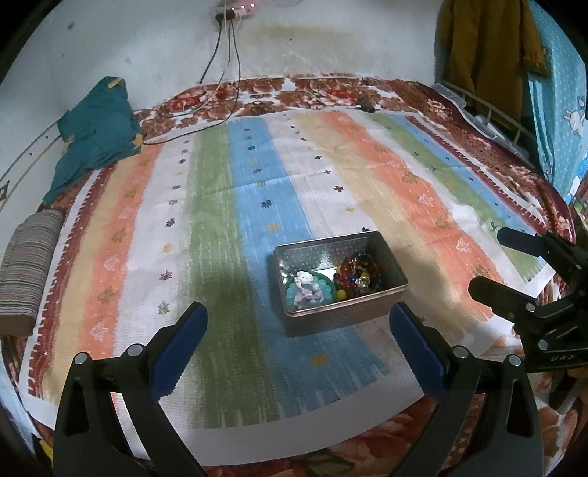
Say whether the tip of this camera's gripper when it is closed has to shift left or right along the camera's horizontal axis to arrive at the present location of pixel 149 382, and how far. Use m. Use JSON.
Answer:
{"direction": "left", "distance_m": 0.050}

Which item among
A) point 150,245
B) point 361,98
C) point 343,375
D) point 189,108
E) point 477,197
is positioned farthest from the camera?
point 361,98

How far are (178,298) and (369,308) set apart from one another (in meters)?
0.247

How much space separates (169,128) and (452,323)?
0.951 meters

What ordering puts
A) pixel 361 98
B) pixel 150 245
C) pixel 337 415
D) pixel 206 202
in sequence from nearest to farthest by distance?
pixel 337 415, pixel 150 245, pixel 206 202, pixel 361 98

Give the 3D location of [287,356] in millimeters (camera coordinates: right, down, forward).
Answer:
(-11, 128, 228)

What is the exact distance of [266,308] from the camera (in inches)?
10.71

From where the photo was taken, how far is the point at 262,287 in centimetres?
29.3

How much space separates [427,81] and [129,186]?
5.053 ft

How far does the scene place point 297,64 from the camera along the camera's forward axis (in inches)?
31.61

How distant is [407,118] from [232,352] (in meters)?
0.991

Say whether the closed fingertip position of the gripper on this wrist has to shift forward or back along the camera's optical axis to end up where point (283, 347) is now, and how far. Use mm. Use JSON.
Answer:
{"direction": "forward", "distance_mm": 106}

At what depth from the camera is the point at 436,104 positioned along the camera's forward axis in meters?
0.839

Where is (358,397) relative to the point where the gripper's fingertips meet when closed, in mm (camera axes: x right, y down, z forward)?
(60, 118, 48)

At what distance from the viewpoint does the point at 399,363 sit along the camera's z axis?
199mm

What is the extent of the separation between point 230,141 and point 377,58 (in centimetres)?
92.8

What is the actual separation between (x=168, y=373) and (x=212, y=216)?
1.125 feet

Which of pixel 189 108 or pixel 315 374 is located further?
pixel 189 108

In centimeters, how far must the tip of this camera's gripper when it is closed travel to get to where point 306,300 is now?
15.6

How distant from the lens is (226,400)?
0.187 metres

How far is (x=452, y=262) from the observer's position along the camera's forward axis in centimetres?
31.8

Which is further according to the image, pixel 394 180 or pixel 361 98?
pixel 361 98

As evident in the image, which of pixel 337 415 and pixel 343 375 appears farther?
pixel 343 375

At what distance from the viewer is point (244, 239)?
13.75 inches

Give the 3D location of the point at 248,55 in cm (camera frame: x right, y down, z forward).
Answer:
(-21.6, -81.7, 72.2)

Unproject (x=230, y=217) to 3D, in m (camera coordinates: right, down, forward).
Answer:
(-0.116, -0.043, 0.379)

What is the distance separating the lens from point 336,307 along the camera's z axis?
21.3cm
